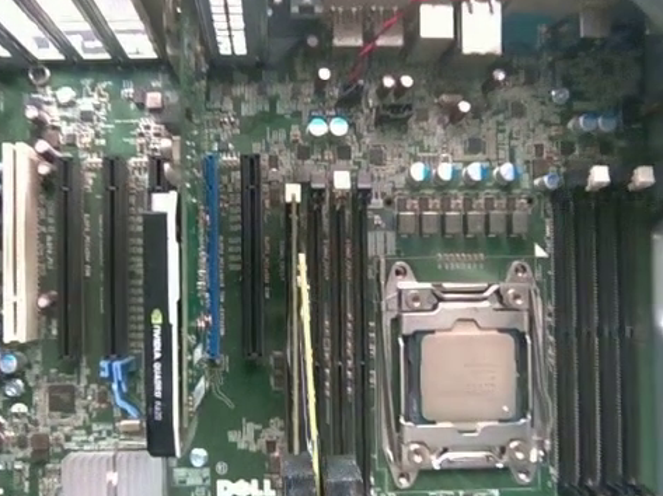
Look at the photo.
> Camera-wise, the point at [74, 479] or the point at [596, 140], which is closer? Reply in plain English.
The point at [74, 479].
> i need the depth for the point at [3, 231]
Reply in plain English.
That's 23.5 centimeters.
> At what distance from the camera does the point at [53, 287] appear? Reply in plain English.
Approximately 23.9 centimeters.
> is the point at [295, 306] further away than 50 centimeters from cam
No.
